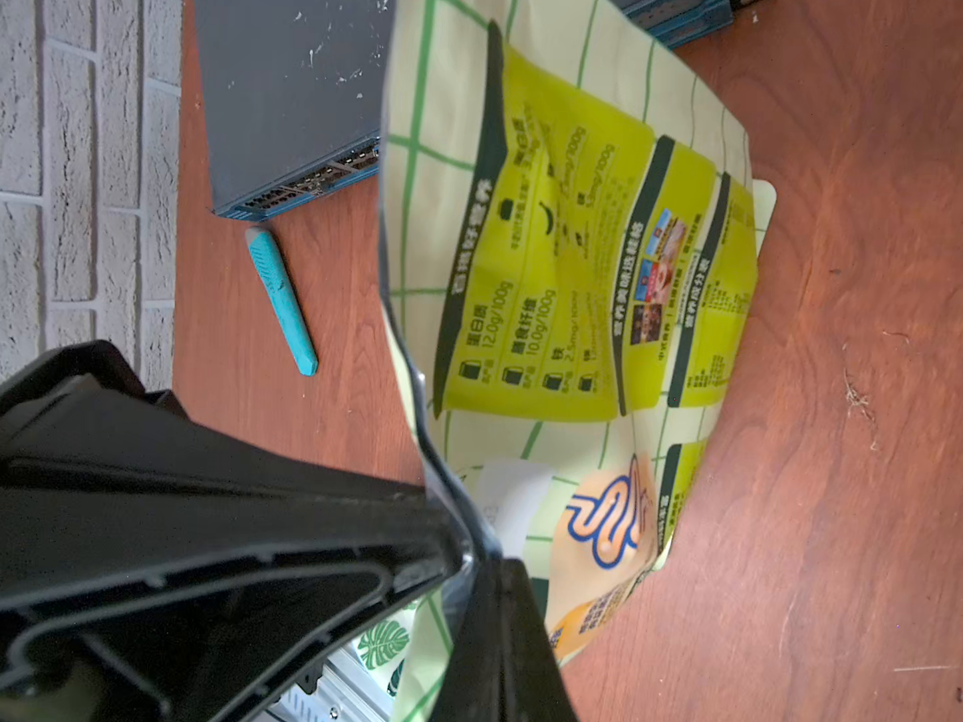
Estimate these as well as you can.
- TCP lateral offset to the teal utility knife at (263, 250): 240 mm to the left
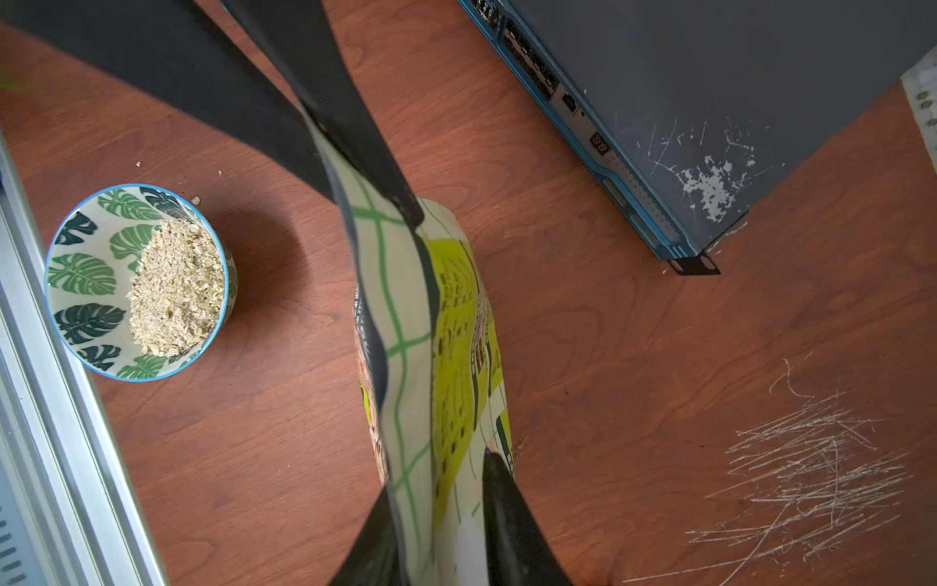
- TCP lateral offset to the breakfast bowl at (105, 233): 249 mm to the left
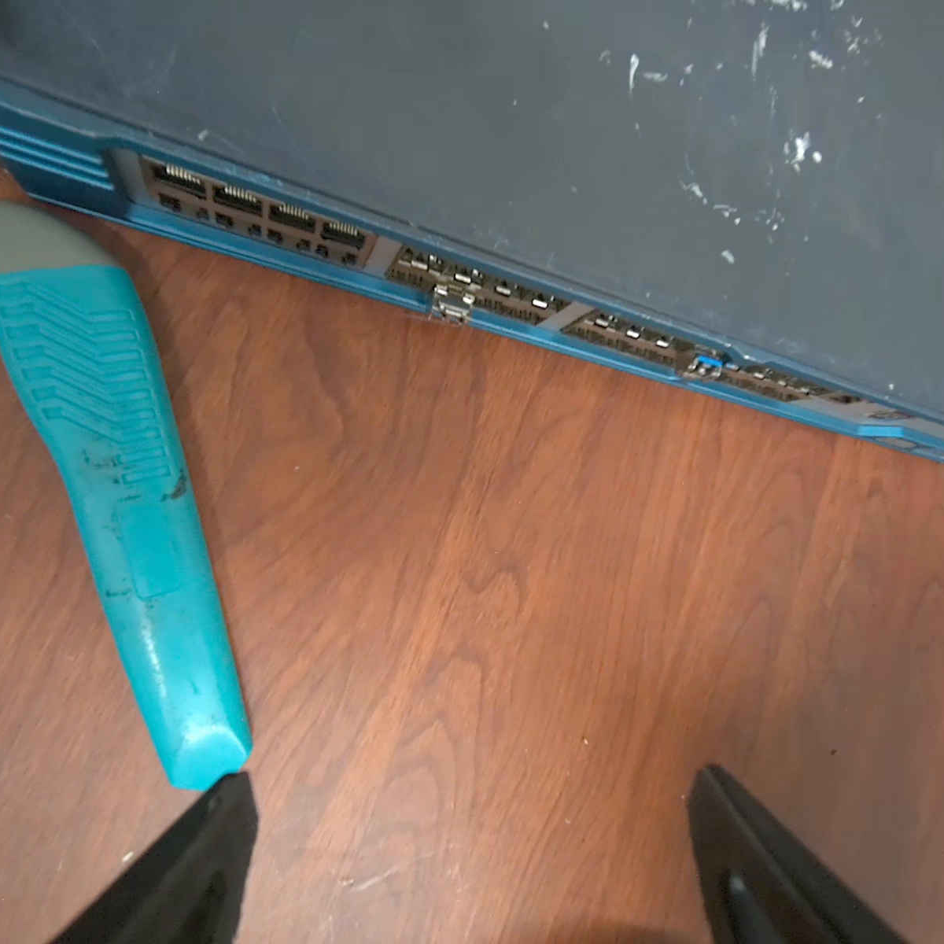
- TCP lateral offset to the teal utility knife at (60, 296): 106 mm to the left
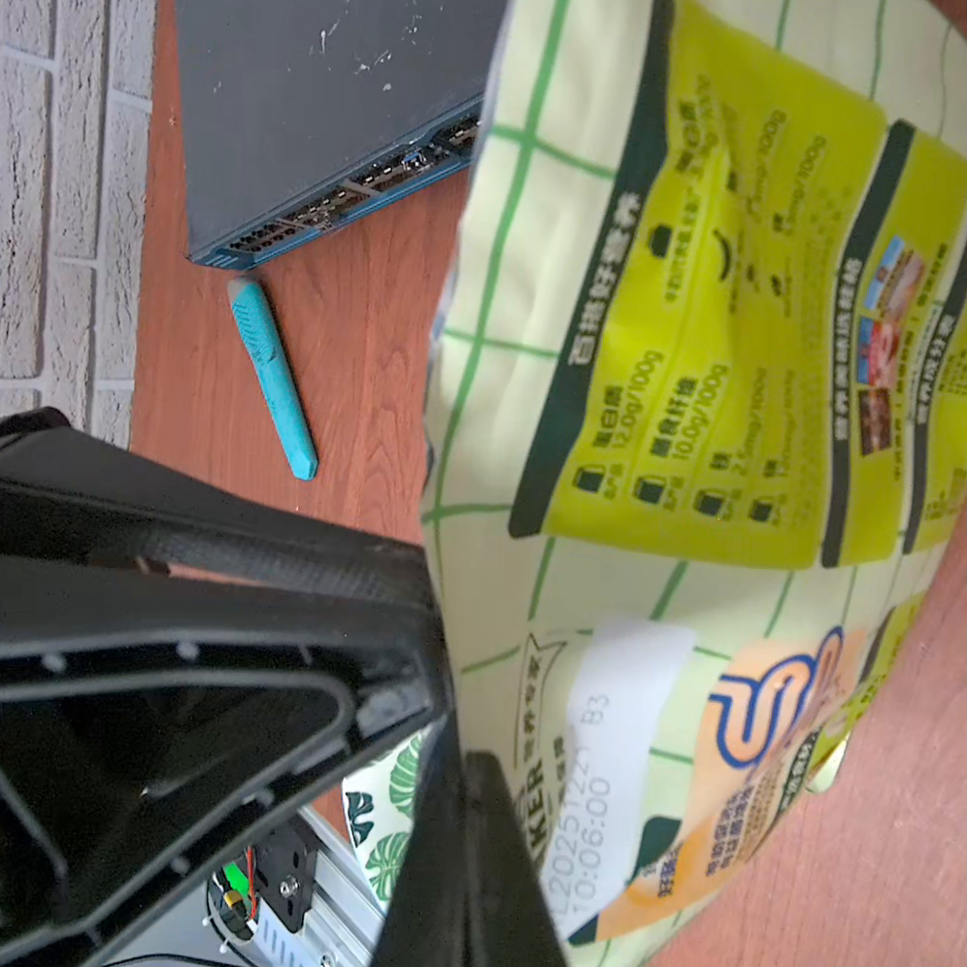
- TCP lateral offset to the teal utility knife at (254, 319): 160 mm to the left
